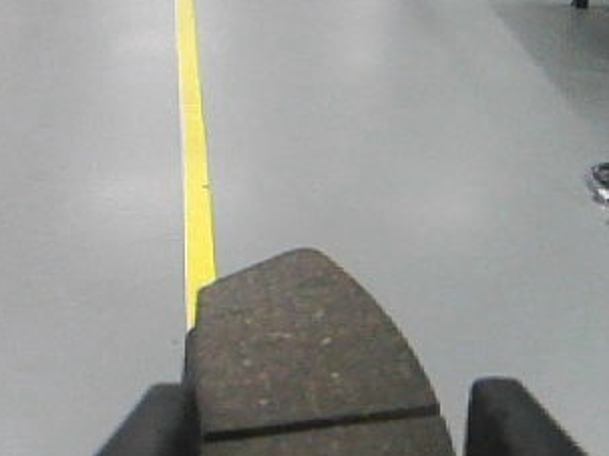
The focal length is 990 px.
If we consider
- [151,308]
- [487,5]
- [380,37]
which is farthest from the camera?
[487,5]

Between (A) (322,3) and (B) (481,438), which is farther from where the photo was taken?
(A) (322,3)

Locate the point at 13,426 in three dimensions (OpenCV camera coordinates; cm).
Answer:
(-42.5, 29.1, 148.0)

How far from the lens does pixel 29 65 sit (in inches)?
101.48

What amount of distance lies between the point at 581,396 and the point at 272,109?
45.23 inches

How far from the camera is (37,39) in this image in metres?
2.729

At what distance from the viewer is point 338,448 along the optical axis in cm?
11.6

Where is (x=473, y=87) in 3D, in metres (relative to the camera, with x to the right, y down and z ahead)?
(0.465, -0.389, 2.714)

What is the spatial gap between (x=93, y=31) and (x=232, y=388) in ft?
9.208

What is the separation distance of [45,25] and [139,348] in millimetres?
1478

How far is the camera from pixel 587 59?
2.976m

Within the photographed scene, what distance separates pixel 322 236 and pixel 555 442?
189.9cm

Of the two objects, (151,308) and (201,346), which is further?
(151,308)

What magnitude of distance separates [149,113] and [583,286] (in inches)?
43.25

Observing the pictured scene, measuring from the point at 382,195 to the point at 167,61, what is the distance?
83.0cm

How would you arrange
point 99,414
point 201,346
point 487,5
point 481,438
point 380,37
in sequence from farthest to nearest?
1. point 487,5
2. point 380,37
3. point 99,414
4. point 201,346
5. point 481,438

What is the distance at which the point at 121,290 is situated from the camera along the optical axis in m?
1.781

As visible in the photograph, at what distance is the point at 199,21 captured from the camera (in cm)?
296.3

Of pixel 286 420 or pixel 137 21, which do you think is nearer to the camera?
pixel 286 420

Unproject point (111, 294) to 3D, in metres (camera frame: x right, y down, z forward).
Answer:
(-0.341, 0.117, 1.773)

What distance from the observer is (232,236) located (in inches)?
77.61

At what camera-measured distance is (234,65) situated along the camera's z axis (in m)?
2.702

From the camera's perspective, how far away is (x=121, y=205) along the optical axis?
2.025m
